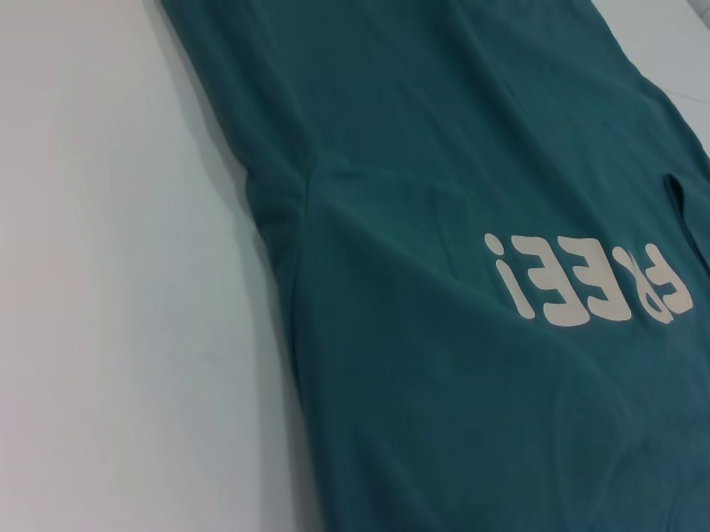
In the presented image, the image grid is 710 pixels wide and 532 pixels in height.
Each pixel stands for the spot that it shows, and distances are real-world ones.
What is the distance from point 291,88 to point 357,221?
83mm

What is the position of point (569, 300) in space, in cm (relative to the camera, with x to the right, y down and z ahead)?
(11.3, 1.5, 34.5)

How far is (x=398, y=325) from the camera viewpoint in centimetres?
24.8

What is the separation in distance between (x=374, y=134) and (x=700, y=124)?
0.439 m

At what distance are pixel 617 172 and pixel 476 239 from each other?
0.185 metres

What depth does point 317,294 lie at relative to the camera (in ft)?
0.794

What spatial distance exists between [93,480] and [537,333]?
0.584ft

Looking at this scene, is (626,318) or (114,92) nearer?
(114,92)

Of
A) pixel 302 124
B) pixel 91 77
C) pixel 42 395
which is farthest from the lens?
pixel 302 124

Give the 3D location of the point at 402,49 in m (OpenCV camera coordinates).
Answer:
(0.032, -0.130, 0.396)

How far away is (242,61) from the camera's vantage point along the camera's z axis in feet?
1.013

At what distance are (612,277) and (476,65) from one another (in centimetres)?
15.2

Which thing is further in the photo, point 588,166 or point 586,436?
point 588,166

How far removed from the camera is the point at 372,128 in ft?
1.098

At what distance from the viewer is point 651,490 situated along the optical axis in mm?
286

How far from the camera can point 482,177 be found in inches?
14.37

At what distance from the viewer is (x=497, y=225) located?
349 mm

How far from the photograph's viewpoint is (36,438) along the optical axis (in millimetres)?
178

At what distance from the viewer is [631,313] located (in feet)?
1.206

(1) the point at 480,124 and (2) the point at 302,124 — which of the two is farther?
(1) the point at 480,124

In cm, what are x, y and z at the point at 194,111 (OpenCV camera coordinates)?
(-6.3, -6.6, 28.1)

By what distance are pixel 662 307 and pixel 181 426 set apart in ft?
0.978

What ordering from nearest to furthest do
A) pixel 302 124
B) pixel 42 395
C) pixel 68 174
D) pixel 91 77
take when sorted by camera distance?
1. pixel 42 395
2. pixel 68 174
3. pixel 91 77
4. pixel 302 124
